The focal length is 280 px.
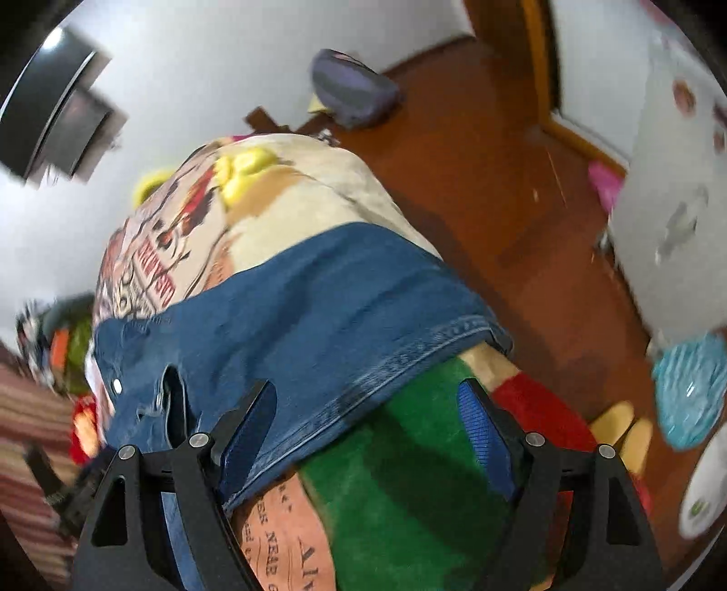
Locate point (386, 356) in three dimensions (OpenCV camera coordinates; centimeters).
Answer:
(1.2, 3.0, 16.3)

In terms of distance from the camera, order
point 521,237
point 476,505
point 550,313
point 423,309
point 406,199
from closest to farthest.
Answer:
point 476,505, point 423,309, point 550,313, point 521,237, point 406,199

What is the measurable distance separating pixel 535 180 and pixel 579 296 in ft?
1.36

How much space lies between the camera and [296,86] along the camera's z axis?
1.08 meters

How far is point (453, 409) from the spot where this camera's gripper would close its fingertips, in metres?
0.06

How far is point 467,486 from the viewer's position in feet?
0.40

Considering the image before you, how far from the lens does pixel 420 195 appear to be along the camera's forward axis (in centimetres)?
87.6

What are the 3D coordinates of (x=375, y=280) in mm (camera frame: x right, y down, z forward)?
(6, -18, 193)

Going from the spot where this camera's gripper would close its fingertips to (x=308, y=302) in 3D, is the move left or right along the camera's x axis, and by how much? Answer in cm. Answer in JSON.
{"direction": "left", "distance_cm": 4.3}

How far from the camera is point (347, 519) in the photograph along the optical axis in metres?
0.13

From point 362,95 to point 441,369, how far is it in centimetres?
132.0

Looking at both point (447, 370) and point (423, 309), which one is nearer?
point (447, 370)

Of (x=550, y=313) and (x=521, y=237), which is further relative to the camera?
(x=521, y=237)

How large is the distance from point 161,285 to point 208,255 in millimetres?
133

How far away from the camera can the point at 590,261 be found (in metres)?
0.57

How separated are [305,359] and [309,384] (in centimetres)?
1.8

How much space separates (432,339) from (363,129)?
1.31m

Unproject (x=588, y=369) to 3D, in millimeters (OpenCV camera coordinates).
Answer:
(536, 151, 503)

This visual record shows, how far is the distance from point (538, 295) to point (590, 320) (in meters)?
0.16

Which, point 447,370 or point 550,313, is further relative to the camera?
point 550,313

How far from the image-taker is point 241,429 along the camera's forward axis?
76 mm

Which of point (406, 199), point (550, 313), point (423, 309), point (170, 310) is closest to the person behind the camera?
point (423, 309)

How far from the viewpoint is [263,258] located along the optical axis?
0.24 m

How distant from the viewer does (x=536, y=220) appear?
0.68 metres

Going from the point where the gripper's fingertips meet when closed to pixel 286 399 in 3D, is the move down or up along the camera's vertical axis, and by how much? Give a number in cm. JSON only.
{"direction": "down", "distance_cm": 2.5}

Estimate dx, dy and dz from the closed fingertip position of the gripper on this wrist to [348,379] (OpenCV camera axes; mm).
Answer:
(-12, 7, 34)

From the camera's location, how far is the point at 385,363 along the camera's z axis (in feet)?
0.53
